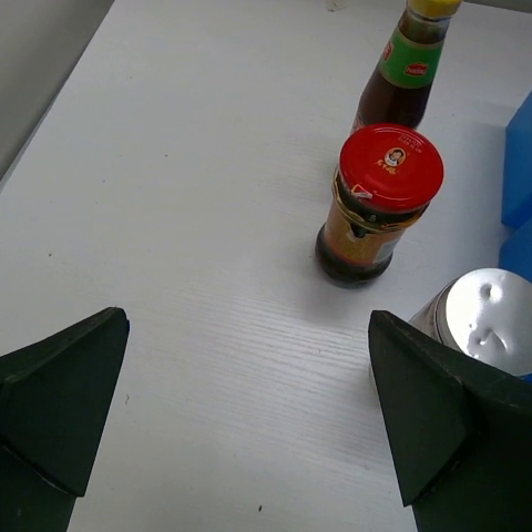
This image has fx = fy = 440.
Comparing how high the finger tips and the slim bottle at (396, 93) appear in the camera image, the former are lower.
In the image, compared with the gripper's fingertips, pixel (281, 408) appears lower.
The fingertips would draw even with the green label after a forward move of 8.4 inches.
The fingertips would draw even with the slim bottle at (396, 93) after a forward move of 8.6 inches.
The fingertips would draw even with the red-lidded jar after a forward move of 5.1 inches.
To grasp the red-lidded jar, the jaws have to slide right.
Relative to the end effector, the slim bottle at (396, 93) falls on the right.
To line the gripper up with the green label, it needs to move 4.1 inches right.
